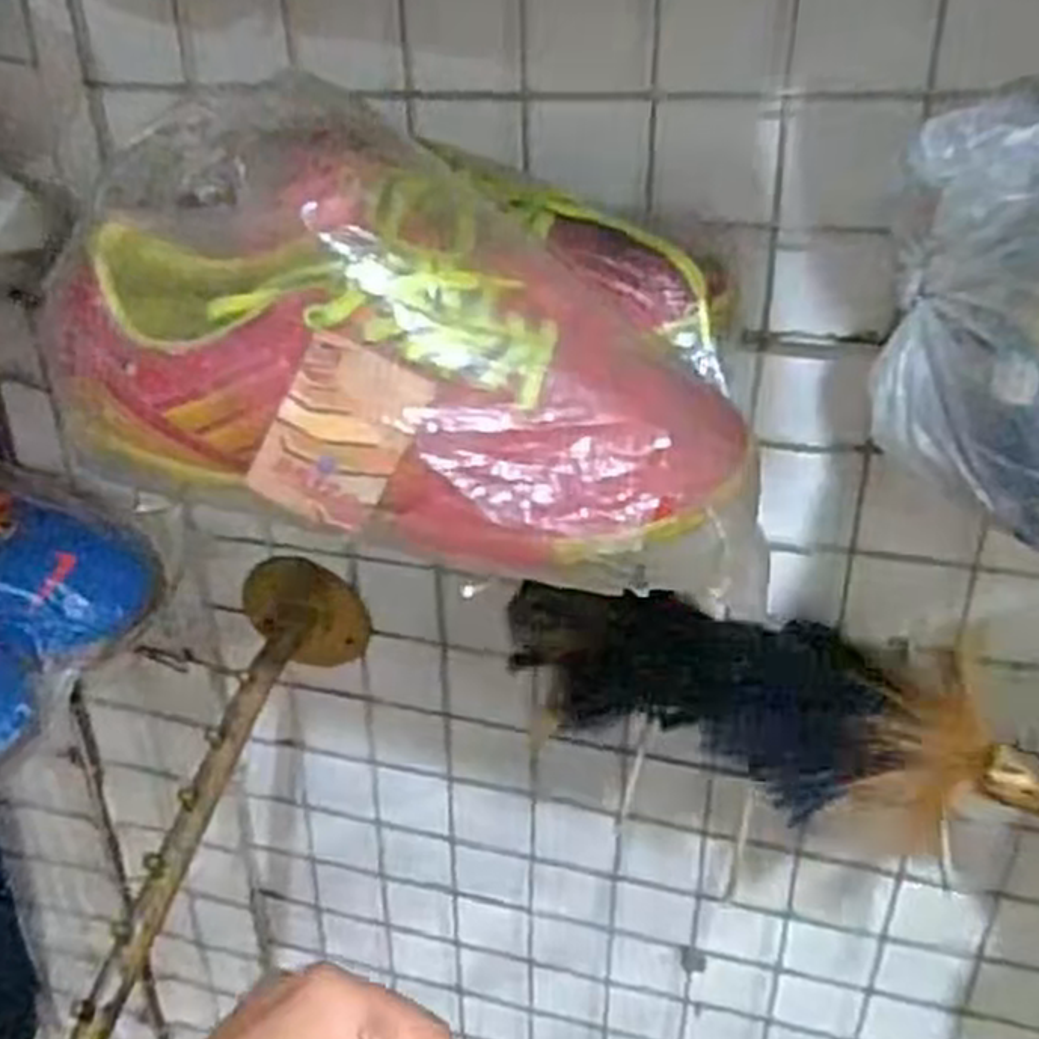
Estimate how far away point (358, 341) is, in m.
0.326
